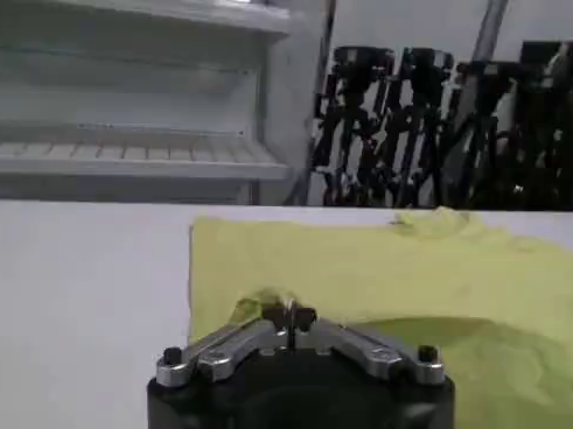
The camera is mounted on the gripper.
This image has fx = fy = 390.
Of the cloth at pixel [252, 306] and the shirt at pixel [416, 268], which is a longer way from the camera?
The shirt
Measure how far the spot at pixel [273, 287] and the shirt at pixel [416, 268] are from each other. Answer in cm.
17.1 cm
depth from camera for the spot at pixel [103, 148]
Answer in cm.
95.5 cm
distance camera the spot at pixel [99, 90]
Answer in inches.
44.8 in
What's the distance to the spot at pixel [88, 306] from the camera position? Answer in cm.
29.0 cm
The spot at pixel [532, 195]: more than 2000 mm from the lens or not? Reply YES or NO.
NO
